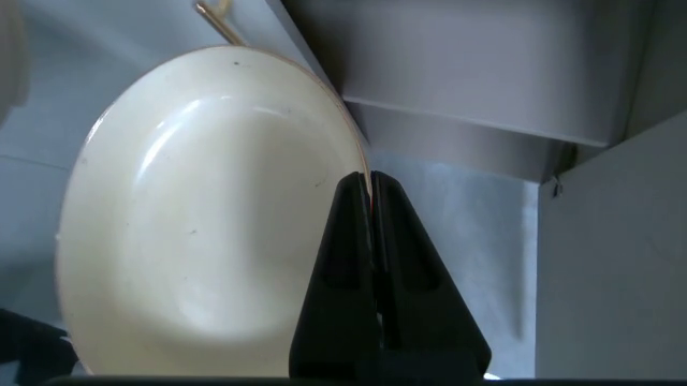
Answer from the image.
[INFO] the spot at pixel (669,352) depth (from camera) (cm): 29.0
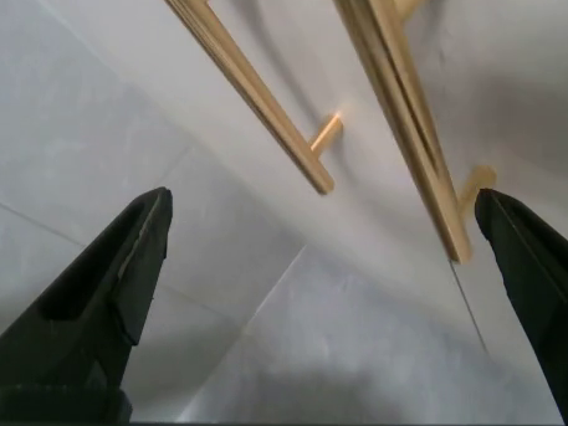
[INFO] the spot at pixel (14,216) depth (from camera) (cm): 46.8
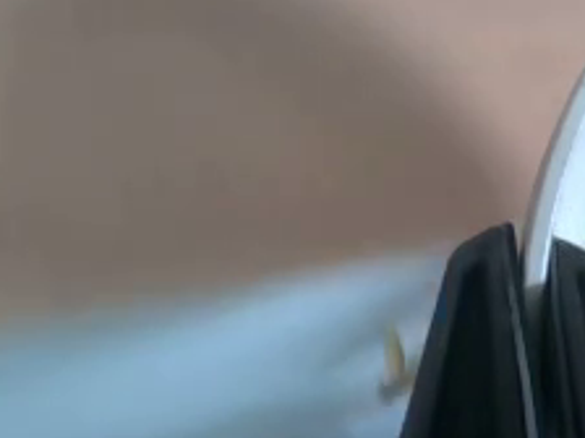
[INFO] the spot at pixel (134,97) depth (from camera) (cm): 23.5
